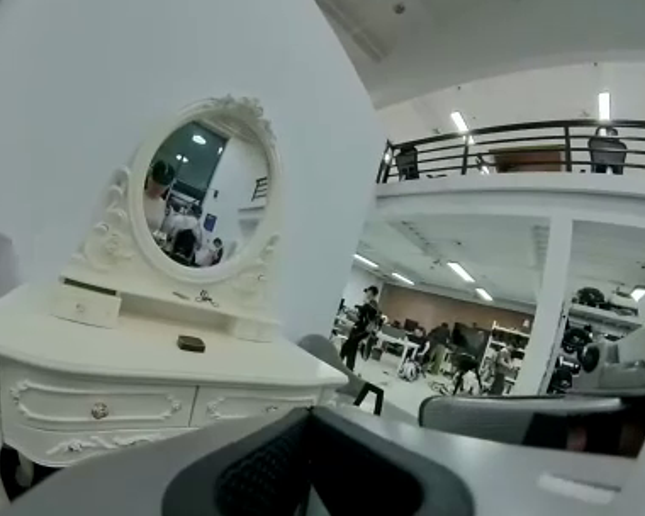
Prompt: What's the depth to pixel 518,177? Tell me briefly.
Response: Roughly 2.45 metres from the viewpoint.

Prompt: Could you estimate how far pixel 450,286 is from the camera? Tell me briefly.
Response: Approximately 5.10 metres.

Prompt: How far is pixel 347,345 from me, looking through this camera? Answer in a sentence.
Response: It's about 4.41 metres away.

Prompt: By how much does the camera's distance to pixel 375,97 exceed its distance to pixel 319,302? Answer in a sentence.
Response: Depth difference is 3.49 metres.

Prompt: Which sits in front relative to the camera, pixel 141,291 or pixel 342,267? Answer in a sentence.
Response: The nearer one is pixel 141,291.

